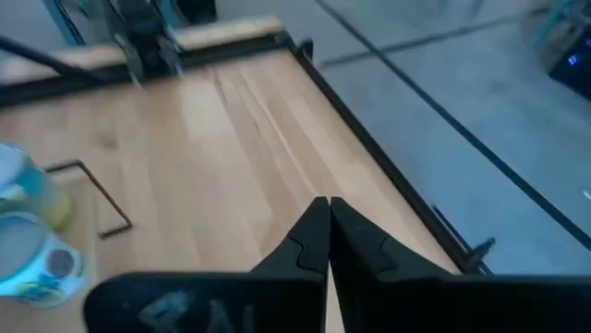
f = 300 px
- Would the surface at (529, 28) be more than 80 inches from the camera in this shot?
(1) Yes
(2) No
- (1)
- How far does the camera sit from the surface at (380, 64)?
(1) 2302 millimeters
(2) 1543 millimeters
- (1)
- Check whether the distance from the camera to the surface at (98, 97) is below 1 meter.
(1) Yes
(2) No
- (1)
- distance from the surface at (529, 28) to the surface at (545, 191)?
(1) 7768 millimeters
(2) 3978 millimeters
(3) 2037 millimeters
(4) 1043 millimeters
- (3)
